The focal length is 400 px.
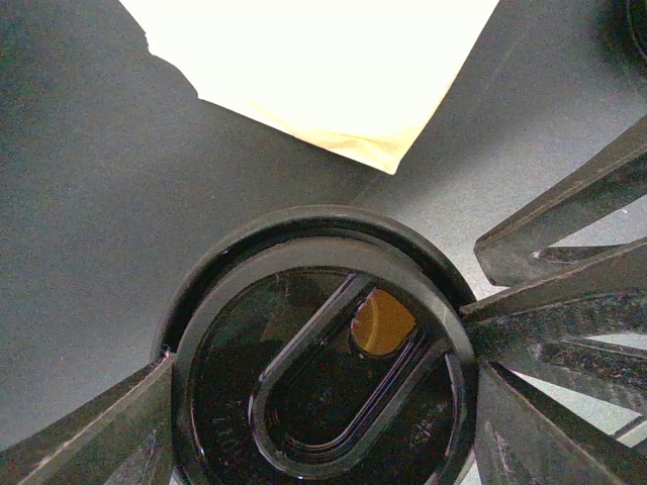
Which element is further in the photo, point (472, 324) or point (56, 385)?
point (56, 385)

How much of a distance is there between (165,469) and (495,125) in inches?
8.58

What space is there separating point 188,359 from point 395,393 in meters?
0.047

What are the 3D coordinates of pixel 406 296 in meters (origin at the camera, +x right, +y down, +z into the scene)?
(0.018, 0.011, 0.086)

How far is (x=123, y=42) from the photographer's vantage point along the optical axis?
207 millimetres

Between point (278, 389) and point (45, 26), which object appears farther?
point (45, 26)

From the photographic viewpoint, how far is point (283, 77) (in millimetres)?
208

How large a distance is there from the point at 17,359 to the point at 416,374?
0.213m

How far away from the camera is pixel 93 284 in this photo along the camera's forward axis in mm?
204

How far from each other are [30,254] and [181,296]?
0.518 feet

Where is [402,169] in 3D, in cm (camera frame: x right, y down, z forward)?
(4.2, -4.1, 21.4)

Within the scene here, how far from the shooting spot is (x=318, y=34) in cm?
20.9

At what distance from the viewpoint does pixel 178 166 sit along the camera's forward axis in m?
0.208

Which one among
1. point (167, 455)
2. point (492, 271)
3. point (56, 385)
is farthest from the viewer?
point (56, 385)

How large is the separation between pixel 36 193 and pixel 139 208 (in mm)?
53

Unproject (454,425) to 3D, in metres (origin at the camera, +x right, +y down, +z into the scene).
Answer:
(0.029, 0.041, 0.088)

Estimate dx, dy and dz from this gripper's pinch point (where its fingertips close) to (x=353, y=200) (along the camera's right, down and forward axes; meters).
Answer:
(0.015, -0.057, 0.117)

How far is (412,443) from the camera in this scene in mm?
92

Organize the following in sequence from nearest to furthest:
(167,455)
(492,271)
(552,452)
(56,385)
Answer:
(552,452)
(167,455)
(492,271)
(56,385)

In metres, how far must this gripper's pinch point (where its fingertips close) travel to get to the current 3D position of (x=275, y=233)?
0.038

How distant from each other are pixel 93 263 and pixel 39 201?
0.139 feet

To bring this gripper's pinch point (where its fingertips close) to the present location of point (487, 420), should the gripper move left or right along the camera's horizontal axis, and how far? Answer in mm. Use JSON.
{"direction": "right", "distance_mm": 30}

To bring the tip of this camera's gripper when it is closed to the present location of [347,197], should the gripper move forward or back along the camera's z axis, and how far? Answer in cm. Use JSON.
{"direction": "forward", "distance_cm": 11.7}

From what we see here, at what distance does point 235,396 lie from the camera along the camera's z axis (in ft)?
0.291

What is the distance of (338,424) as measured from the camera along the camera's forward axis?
0.092 meters

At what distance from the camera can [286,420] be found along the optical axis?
0.092 metres
